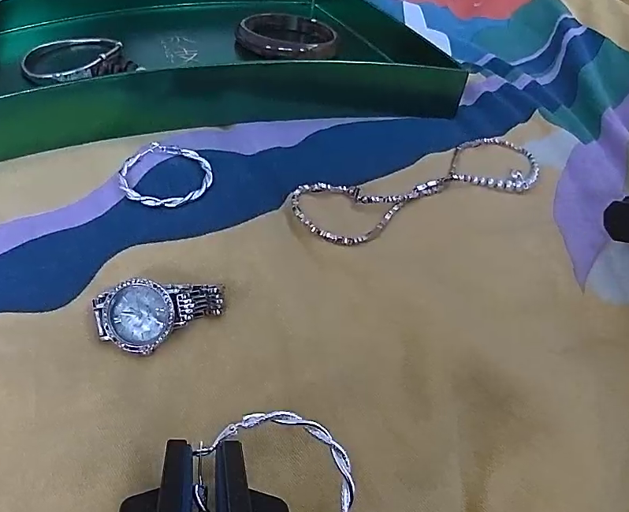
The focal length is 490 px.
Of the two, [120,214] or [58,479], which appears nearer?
[58,479]

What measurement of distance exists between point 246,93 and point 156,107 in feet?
0.147

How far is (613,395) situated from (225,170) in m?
0.187

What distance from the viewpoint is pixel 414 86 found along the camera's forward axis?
0.877 feet

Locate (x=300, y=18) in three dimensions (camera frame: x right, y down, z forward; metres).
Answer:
(-0.002, -0.184, 0.347)

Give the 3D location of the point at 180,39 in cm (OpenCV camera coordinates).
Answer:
(-8.7, -15.7, 31.5)

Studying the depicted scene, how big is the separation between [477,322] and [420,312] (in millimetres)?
24

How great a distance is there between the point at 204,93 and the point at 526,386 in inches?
7.39

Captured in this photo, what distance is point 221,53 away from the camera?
30.4 cm

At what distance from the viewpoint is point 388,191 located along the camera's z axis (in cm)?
22.3

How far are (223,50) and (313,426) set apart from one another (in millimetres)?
263

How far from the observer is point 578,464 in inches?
5.48

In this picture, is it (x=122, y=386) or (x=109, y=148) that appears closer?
(x=122, y=386)

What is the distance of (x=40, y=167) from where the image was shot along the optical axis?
0.638 ft

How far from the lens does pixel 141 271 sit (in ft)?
0.533

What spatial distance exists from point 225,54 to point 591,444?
0.974 feet

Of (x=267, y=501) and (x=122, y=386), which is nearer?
(x=267, y=501)

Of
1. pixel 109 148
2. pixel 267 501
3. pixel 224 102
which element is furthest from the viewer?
pixel 224 102

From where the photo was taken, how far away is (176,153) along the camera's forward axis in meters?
0.206

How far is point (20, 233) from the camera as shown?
164 mm

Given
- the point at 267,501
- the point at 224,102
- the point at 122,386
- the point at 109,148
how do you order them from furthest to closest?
the point at 224,102 > the point at 109,148 > the point at 122,386 > the point at 267,501

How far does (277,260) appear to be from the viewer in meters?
0.178

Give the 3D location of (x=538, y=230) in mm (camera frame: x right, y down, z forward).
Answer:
(112, -15, 223)
